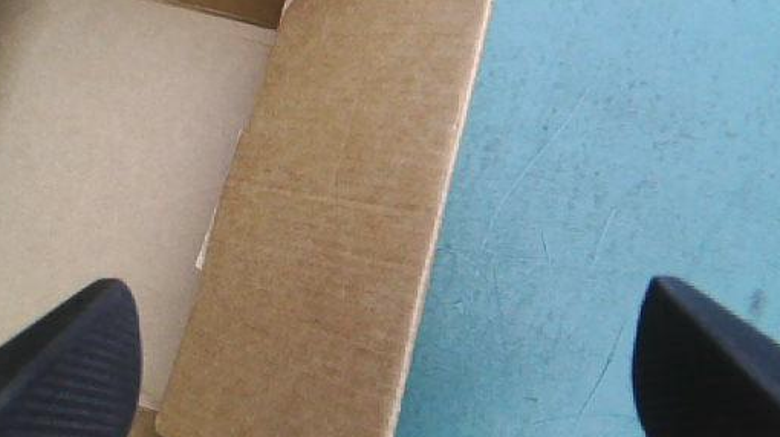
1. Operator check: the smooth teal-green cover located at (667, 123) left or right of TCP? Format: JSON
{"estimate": "right"}
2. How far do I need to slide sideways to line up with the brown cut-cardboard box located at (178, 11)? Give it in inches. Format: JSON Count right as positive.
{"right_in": -3.8}
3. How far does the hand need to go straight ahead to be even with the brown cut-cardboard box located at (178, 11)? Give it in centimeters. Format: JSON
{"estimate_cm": 25.4}
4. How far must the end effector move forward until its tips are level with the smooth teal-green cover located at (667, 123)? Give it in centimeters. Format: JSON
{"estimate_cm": 23.7}
